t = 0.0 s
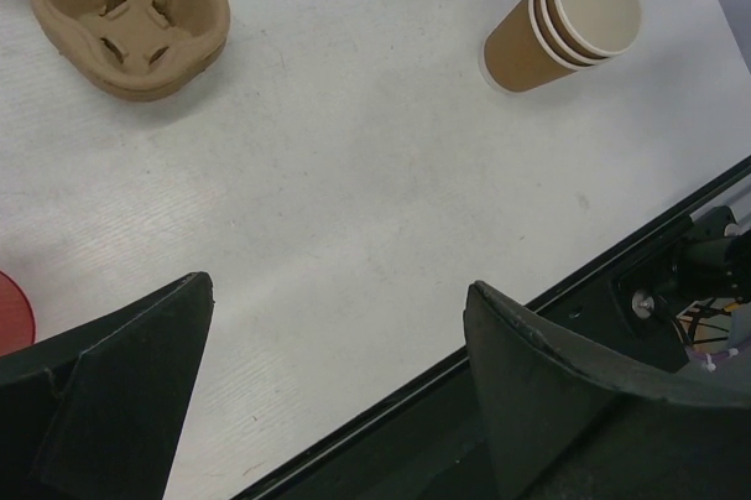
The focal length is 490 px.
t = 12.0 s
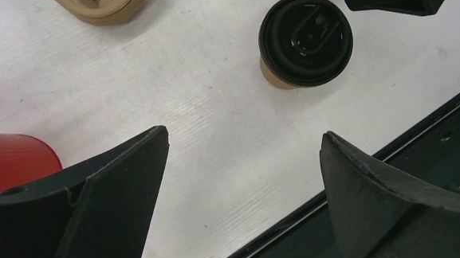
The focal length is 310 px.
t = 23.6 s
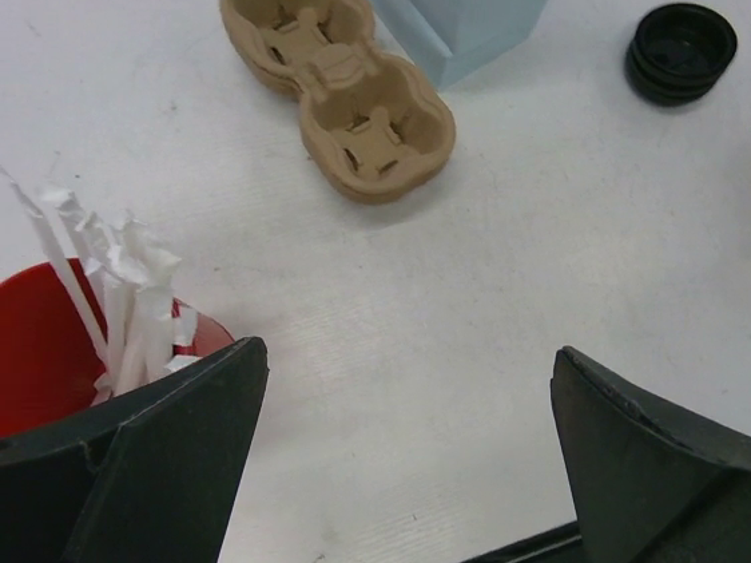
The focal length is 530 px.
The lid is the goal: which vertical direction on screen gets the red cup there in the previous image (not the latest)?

up

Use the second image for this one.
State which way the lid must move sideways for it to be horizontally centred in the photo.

left

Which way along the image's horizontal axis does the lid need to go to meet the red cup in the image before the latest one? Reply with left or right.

left

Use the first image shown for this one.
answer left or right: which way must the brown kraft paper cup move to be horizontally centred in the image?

left

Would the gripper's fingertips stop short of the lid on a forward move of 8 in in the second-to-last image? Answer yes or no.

no

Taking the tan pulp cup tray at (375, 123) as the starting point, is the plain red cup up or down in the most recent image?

down

